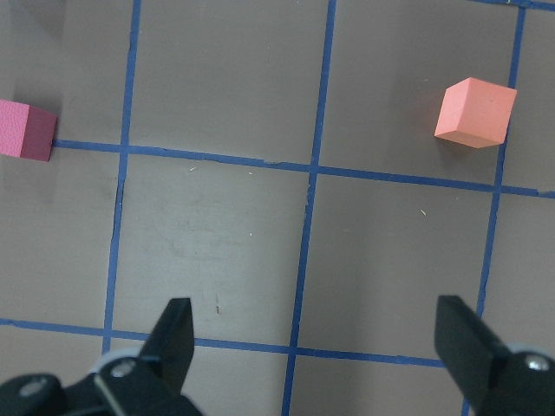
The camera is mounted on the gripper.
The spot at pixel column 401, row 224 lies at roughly 20.6 inches from the camera.
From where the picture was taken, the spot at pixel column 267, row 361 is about 20.7 inches away.
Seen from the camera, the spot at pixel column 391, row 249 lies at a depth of 20.6 inches.
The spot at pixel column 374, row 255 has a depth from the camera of 20.6 inches.
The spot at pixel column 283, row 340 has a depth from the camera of 20.7 inches.
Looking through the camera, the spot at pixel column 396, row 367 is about 21.0 inches away.
